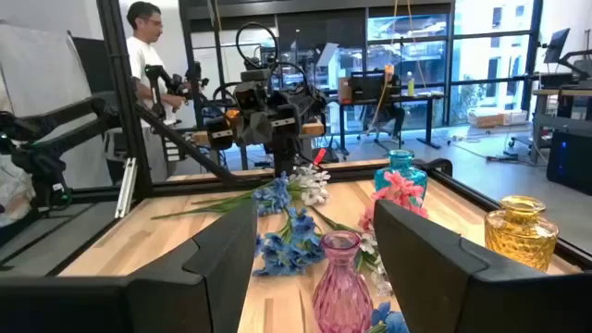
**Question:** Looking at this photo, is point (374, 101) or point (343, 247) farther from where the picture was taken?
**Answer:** Point (374, 101)

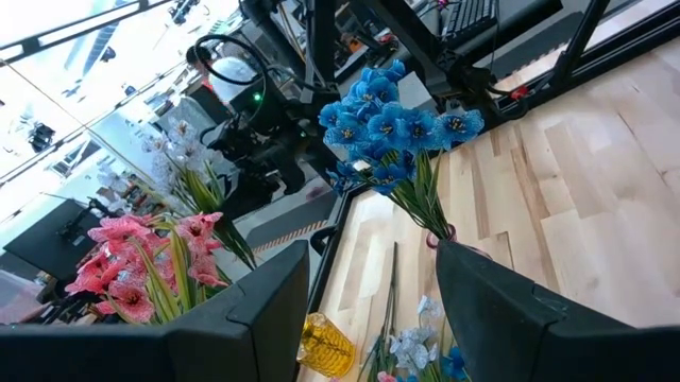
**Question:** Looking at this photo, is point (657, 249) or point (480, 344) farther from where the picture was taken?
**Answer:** Point (657, 249)

